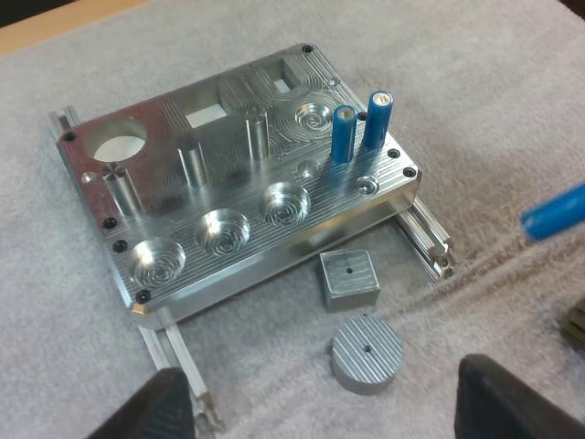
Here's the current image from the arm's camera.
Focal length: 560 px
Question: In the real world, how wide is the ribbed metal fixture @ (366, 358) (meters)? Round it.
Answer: The breadth of the ribbed metal fixture @ (366, 358) is about 0.05m.

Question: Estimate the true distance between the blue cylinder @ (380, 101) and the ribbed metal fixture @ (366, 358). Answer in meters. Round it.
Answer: The blue cylinder @ (380, 101) and the ribbed metal fixture @ (366, 358) are 0.19m apart.

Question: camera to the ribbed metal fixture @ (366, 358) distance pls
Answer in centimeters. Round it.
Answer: The distance from the camera to the ribbed metal fixture @ (366, 358) is 39cm.

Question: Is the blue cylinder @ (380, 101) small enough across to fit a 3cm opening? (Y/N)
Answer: Y

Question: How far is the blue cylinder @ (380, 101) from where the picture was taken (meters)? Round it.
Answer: The blue cylinder @ (380, 101) lies at roughly 0.42m from the camera.

